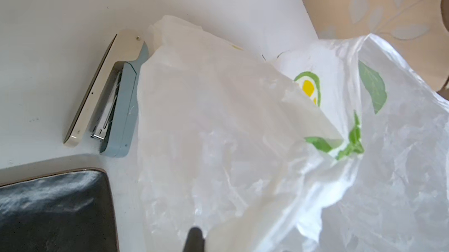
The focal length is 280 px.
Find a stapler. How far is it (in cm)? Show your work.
Location: (105, 120)
Edges: (98, 139), (126, 29)
Span in the image = √((126 - 98)² + (139 - 29)²) = 114 px
Physical span ≈ 13.2 cm
Distance from the camera = focal length · physical span / span in the image = 280 · 13.2 / 114 = 32.4 cm
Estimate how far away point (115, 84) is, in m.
0.338
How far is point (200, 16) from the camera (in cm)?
50.3
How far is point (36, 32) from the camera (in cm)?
34.0
